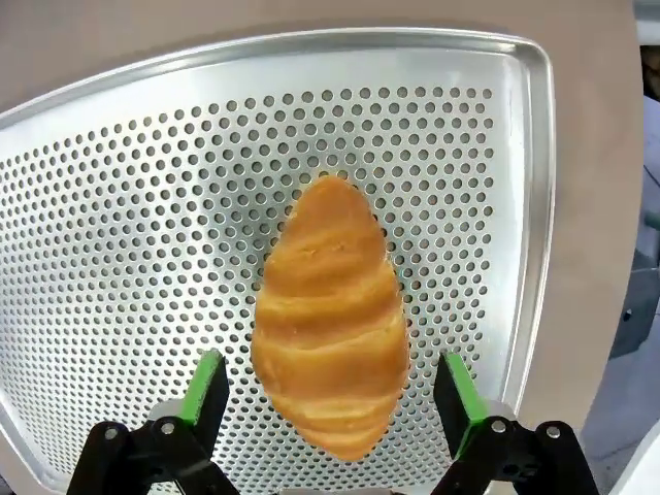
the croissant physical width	62 millimetres
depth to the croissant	139 millimetres
